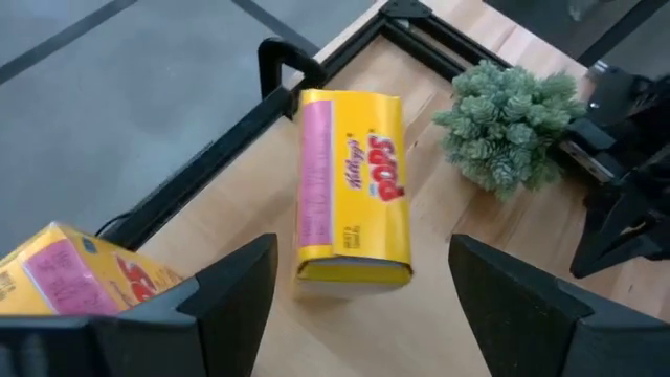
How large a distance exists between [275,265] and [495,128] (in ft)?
0.99

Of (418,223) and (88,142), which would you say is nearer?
(418,223)

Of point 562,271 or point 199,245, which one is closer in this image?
point 199,245

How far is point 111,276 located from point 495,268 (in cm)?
11.5

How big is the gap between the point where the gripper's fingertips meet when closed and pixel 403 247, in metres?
0.01

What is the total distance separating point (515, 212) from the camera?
43.0 cm

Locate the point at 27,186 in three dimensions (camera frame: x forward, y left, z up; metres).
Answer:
(1.176, 1.086, 0.016)

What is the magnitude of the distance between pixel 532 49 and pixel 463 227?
33.7 cm

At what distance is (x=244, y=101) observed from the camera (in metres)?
1.39

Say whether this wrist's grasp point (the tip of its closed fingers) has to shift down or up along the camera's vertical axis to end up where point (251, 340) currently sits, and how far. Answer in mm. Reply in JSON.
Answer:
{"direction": "down", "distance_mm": 18}

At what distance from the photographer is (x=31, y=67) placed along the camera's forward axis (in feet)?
4.39

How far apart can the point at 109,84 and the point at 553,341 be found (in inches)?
65.82

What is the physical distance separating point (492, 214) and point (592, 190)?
156 millimetres

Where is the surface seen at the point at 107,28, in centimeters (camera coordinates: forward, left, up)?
(144.6, 99.2, 70.2)

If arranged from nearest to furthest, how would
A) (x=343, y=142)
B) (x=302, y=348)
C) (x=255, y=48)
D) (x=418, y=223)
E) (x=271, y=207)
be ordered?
1. (x=343, y=142)
2. (x=302, y=348)
3. (x=271, y=207)
4. (x=418, y=223)
5. (x=255, y=48)

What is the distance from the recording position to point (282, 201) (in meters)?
0.24

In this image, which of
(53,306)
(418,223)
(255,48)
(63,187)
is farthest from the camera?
(255,48)

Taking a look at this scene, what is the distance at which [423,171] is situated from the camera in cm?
43.4

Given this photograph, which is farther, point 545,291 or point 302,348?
point 302,348

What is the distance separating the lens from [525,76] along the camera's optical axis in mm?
336

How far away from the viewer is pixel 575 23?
1799mm

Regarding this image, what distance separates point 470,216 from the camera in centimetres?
42.0

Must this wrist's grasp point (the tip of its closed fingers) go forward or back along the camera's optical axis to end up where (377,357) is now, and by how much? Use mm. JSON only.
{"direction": "forward", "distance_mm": 102}

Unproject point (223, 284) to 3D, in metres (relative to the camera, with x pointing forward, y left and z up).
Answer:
(0.069, 0.023, -0.019)

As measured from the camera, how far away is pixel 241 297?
0.07 meters

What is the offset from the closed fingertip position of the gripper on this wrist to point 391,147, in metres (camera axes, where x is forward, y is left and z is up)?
(0.016, -0.010, 0.035)

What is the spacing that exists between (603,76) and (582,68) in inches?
1.38
